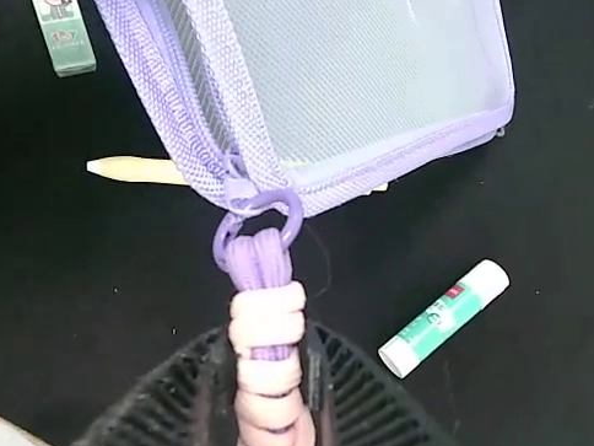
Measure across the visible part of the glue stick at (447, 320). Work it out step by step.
Real size ≈ 1.9 cm
Endpoints: (433, 303), (456, 330)
Apparent size = √((456 - 433)² + (330 - 303)²) = 35 px
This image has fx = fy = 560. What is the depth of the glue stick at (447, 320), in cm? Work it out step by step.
Depth = focal length × real size / apparent size = 560 × 1.9 / 35 = 30.4 cm
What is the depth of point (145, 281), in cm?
25.7
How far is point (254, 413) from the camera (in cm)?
12.0
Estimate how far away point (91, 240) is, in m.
0.248
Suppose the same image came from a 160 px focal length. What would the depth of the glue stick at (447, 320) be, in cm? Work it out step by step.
Depth = focal length × real size / apparent size = 160 × 1.9 / 35 = 8.7 cm
